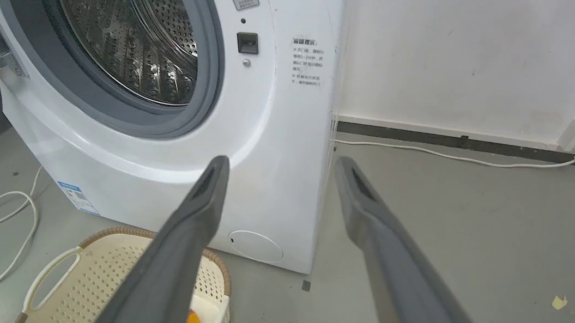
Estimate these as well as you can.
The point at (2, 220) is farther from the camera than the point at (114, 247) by 17.0 cm.
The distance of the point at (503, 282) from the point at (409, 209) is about 23.4 cm.
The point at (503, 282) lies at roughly 57.3 cm from the camera.
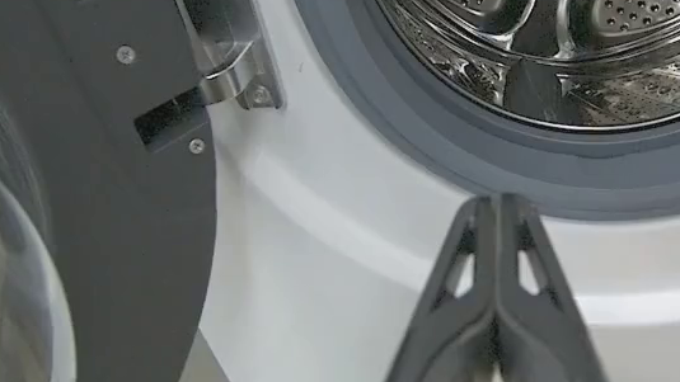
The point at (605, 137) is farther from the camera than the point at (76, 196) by 11.4 cm.
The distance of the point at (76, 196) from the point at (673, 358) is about 38.2 cm.
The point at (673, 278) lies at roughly 38.4 cm from the camera.
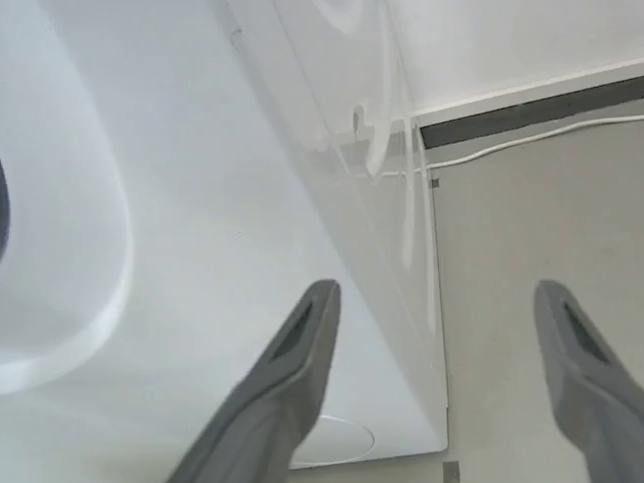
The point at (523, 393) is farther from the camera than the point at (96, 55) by 26.7 cm.
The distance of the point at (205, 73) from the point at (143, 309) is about 16.2 cm.
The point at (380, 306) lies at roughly 30.2 cm from the camera.
